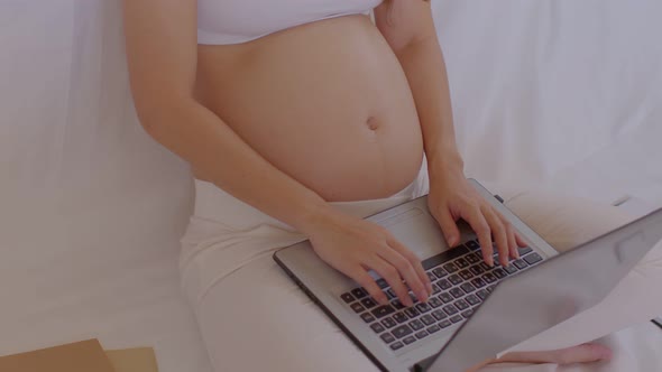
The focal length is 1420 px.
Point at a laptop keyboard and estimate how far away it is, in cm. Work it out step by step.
Pixel: (446, 297)
Edges: (369, 324), (535, 252)
Span in pixels = √((535 - 369)² + (324 - 252)²) = 181 px
Real span ≈ 25.0 cm
Depth = focal length · real span / span in pixels = 1420 · 25.0 / 181 = 196.1 cm
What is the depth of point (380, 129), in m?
2.144
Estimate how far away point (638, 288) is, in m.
2.017
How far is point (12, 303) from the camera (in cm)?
219.5
